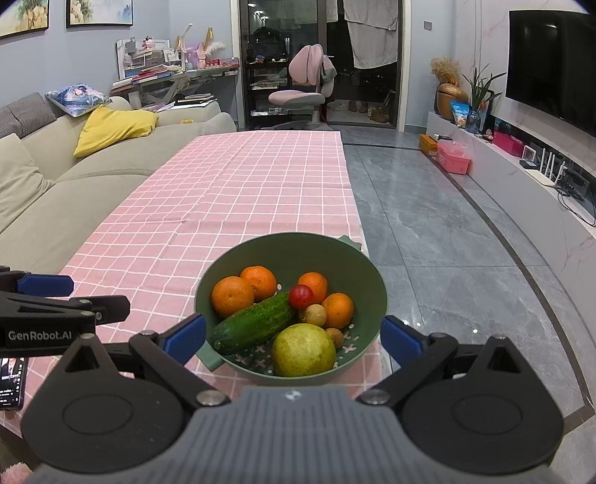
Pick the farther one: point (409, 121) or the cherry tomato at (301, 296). My answer is point (409, 121).
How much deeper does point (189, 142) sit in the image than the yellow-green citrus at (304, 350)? Looks like 0.780 metres.
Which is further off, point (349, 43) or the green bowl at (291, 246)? That would be point (349, 43).
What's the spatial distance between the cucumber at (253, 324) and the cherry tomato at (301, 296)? They're about 0.067 metres apart.
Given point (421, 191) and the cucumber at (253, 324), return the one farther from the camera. point (421, 191)
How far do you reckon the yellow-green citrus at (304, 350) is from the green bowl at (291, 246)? The distance is about 0.146 metres.
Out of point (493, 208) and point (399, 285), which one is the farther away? Point (493, 208), by depth.
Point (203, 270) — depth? Maybe 0.419 metres.
